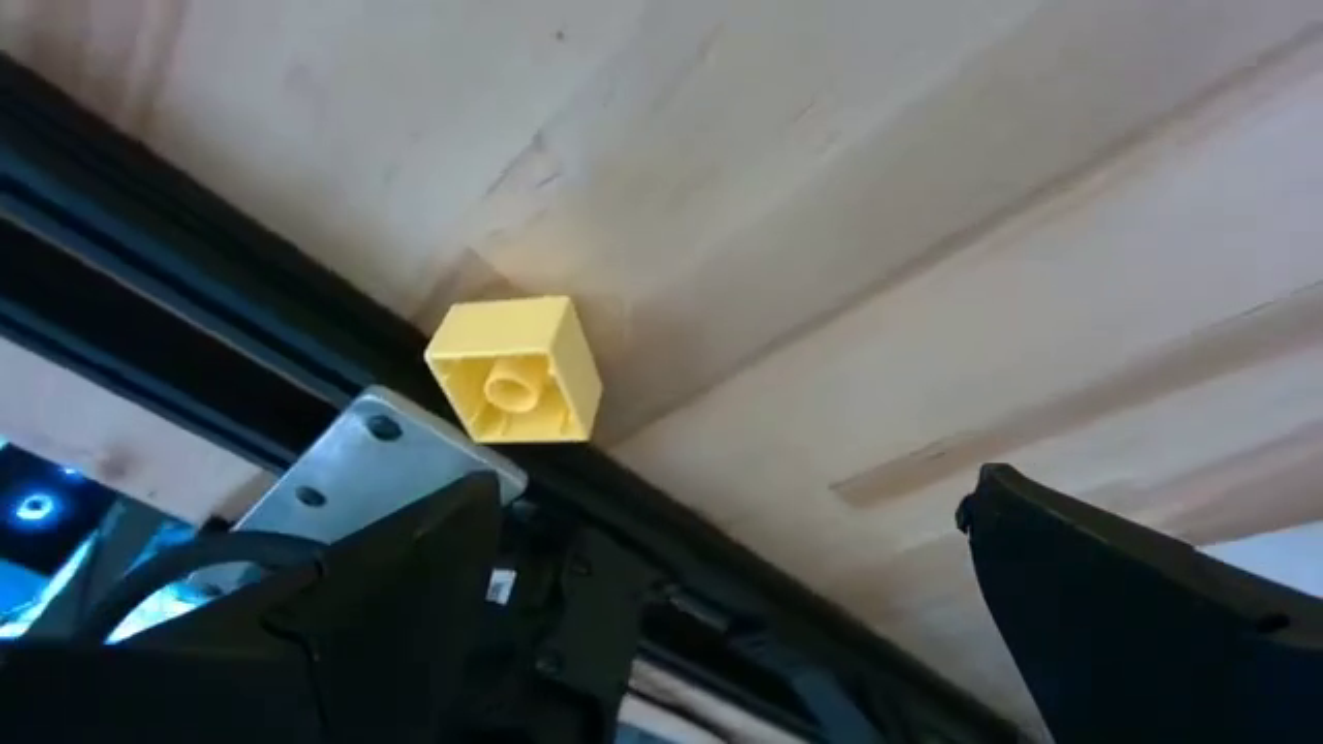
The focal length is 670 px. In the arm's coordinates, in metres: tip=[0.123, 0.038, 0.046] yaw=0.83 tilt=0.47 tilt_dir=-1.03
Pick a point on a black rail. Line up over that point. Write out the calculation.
Black rail: at (683, 548)
Spot straight below the gripper: (751, 269)
Offset right in the picture: about -0.012 m
Offset up in the picture: about -0.099 m
Picture right, in the arm's axes = (cos(yaw), sin(yaw)) = (cos(0.83), sin(0.83)) = (0.675, 0.738)
Picture up, in the arm's axes = (-sin(yaw), cos(yaw)) = (-0.738, 0.675)
Move = offset right * picture right + offset up * picture up = -0.012 * (0.675, 0.738) + (-0.099) * (-0.738, 0.675) = (0.065, -0.076) m
New position = tip + move = (0.123, 0.038) + (0.065, -0.076) = (0.188, -0.038) m
Length of the move = sqrt(0.065^2 + (-0.076)^2) = 0.100 m
Lined up already (within 0.02 m)? 0.100 >= 0.02, so no
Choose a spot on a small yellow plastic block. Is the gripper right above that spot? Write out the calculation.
Small yellow plastic block: at (517, 370)
Spot straight below the gripper: (751, 269)
Offset right in the picture: about -0.051 m
Offset up in the picture: about -0.020 m
Picture right, in the arm's axes = (cos(yaw), sin(yaw)) = (cos(0.83), sin(0.83)) = (0.675, 0.738)
Picture up, in the arm's axes = (-sin(yaw), cos(yaw)) = (-0.738, 0.675)
Move = offset right * picture right + offset up * picture up = -0.051 * (0.675, 0.738) + (-0.020) * (-0.738, 0.675) = (-0.020, -0.051) m
New position = tip + move = (0.123, 0.038) + (-0.020, -0.051) = (0.103, -0.013) m
Length of the move = sqrt((-0.020)^2 + (-0.051)^2) = 0.055 m
Lined up (within 0.02 m)? 0.055 >= 0.02, so no
